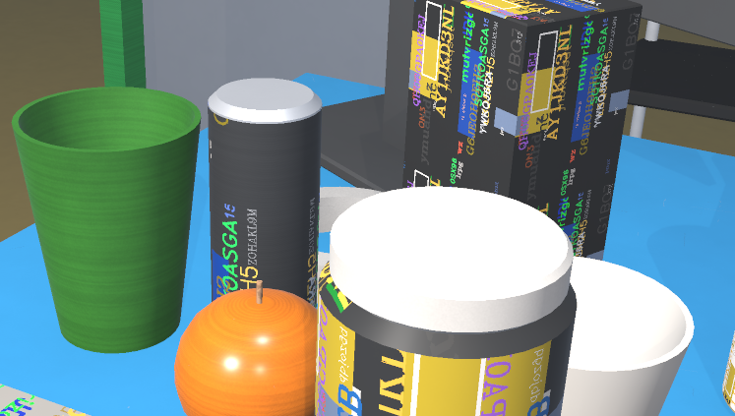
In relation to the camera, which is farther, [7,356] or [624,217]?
[624,217]

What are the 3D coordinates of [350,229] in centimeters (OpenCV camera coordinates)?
(-0.5, 0.7, 34.7)

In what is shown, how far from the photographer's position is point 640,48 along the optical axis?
2.391 metres

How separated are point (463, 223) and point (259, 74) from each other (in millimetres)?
1931

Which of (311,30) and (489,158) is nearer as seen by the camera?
(489,158)

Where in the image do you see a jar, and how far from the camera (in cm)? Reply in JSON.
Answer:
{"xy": [443, 322], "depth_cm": 31.6}

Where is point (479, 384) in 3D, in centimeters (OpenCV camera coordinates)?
(3.4, 5.3, 32.2)

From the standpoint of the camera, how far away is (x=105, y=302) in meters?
0.518

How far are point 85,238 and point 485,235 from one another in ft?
0.747

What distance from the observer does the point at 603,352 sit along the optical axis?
18.89 inches

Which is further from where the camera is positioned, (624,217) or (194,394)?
(624,217)

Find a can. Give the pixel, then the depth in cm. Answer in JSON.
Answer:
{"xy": [265, 186], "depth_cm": 48.7}

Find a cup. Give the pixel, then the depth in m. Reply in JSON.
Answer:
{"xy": [112, 208], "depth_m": 0.491}

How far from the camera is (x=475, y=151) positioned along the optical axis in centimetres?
46.7

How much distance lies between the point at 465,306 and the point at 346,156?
447 mm

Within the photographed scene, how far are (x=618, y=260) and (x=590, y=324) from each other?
180mm

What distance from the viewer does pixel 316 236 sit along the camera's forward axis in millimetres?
521

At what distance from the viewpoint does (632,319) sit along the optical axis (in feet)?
1.536

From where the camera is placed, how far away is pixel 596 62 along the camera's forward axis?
459 mm

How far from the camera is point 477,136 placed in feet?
1.522
